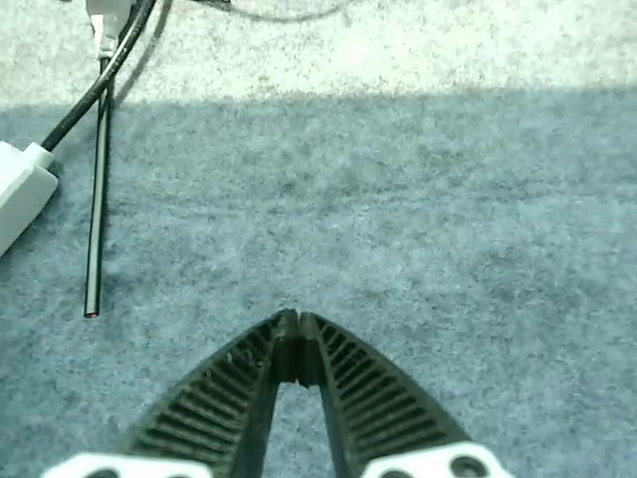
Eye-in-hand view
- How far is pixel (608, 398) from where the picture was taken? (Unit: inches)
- 6.6 in.
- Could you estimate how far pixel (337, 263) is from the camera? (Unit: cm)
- 18.8 cm.
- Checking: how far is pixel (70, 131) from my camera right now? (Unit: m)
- 0.215 m.
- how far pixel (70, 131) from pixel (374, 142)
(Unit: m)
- 0.145 m.
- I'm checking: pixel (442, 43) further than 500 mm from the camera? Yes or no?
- No.
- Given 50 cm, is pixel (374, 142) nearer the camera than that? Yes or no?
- Yes.
